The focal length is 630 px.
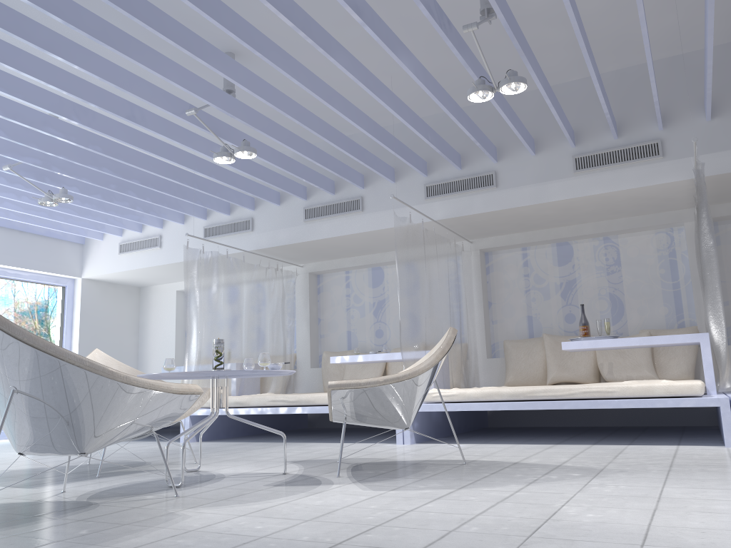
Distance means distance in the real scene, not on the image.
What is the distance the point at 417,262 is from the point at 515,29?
225 cm

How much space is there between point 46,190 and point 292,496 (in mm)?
5122

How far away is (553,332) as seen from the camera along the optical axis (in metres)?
6.59

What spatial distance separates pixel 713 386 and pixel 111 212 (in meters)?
6.12

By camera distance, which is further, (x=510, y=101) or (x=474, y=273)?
(x=474, y=273)

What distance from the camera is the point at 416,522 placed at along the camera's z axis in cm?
201

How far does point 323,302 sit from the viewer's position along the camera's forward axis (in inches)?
313

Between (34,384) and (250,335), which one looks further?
(250,335)

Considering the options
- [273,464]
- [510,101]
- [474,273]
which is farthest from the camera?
[474,273]

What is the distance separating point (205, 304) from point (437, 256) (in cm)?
234

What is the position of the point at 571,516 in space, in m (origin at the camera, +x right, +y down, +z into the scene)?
(0.66, 0.78, 2.02)

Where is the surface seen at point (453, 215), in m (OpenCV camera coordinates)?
(0.84, -0.56, 6.01)

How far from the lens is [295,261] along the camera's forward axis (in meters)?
7.76

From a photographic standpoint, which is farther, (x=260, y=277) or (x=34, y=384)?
(x=260, y=277)

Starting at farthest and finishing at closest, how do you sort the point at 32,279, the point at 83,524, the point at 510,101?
1. the point at 32,279
2. the point at 510,101
3. the point at 83,524

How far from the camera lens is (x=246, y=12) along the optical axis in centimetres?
448

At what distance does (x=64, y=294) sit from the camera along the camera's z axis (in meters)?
8.27

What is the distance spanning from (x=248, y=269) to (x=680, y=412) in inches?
179

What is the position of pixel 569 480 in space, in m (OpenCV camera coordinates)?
(0.89, 0.90, 2.77)

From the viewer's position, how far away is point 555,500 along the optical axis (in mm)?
2306

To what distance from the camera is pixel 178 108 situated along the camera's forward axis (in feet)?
15.4

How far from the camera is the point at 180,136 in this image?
17.0ft

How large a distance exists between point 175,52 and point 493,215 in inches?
122
